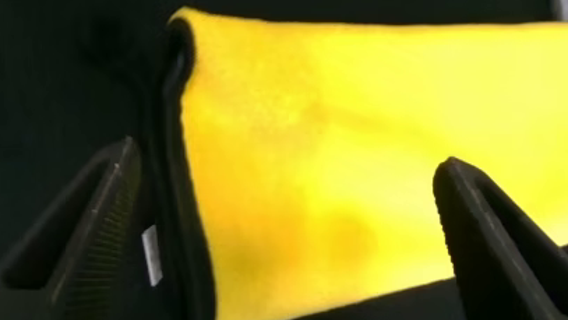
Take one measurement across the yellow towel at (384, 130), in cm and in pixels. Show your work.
Actual size ≈ 13.5 cm
Edges: (364, 26), (415, 285)
Apparent size = √((415 - 364)² + (285 - 26)²) = 264 px
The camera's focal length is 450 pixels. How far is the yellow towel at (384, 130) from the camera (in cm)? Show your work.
Depth = focal length · actual size / apparent size = 450 · 13.5 / 264 = 23.0 cm
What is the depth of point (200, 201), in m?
0.19
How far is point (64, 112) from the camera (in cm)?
19.6
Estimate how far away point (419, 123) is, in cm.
23.9
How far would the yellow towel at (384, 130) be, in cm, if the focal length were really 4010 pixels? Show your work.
Depth = focal length · actual size / apparent size = 4010 · 13.5 / 264 = 205.1 cm
